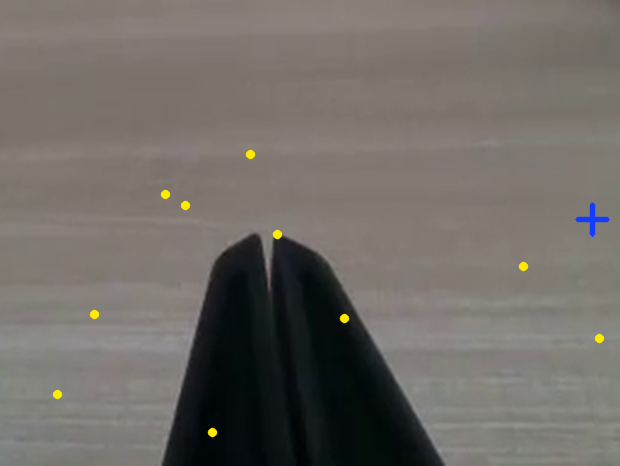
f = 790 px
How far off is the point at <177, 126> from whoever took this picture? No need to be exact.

516 mm.

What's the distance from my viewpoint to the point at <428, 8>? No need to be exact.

The camera is 591 mm from the point at <428, 8>.

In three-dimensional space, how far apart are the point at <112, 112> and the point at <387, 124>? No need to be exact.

approx 179 mm

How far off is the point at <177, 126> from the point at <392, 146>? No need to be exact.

Estimated: 137 mm.

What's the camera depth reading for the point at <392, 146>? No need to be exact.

About 515 mm.

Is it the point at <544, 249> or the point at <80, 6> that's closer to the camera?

The point at <544, 249> is in front.

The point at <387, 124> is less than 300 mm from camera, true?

No.

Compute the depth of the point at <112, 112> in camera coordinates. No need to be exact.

520 mm or so.

